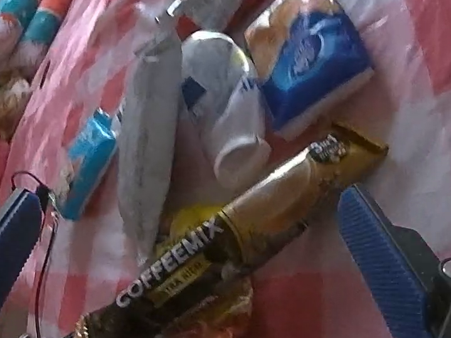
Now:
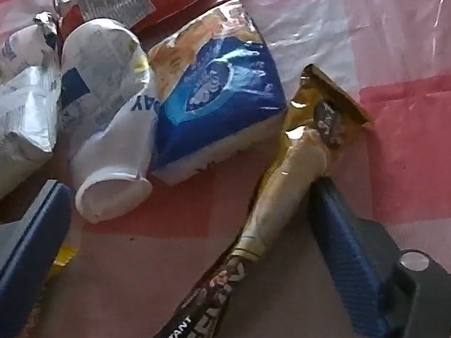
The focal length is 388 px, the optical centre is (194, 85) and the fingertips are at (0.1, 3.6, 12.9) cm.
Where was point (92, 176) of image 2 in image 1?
[222, 150]
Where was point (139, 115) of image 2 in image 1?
[247, 94]
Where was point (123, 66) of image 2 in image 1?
[226, 62]
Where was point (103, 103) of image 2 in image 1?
[218, 96]
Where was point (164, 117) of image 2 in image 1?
[273, 87]
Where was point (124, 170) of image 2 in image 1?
[245, 138]
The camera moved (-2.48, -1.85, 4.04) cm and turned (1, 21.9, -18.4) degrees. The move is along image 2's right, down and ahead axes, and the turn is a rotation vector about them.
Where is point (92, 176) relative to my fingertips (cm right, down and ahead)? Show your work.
Same point in image 1: (222, 150)
Lens distortion: too large to triangulate
Estimated depth ~ 13.2 cm
Right of the camera ~ -3.6 cm
Down from the camera ~ 3.2 cm
Offset = (right, down, depth) - fingertips = (-3.6, 3.2, 13.2) - (0.1, 3.6, 12.9) = (-3.7, -0.4, 0.3) cm
Between the fingers? maybe
